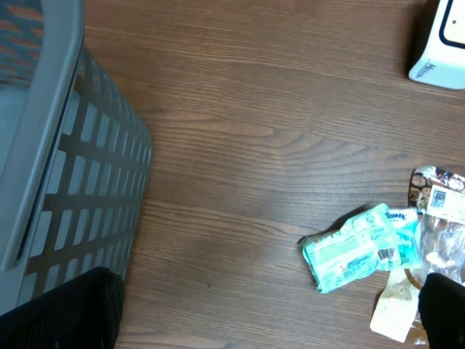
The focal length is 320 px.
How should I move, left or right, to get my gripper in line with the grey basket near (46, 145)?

left

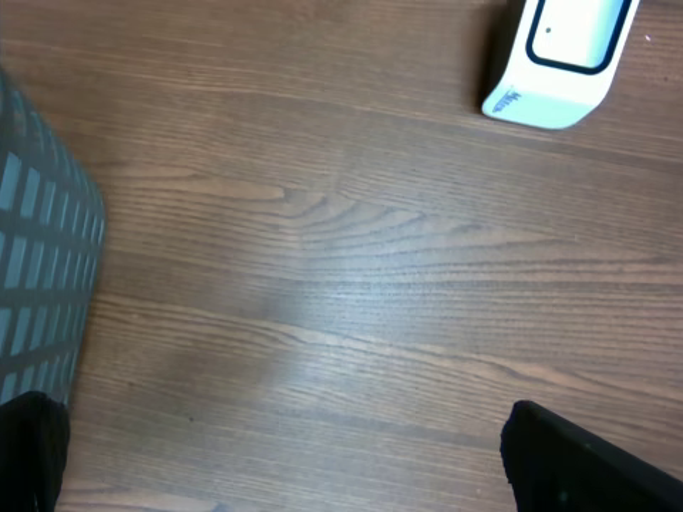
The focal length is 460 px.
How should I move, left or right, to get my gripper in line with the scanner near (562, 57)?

right

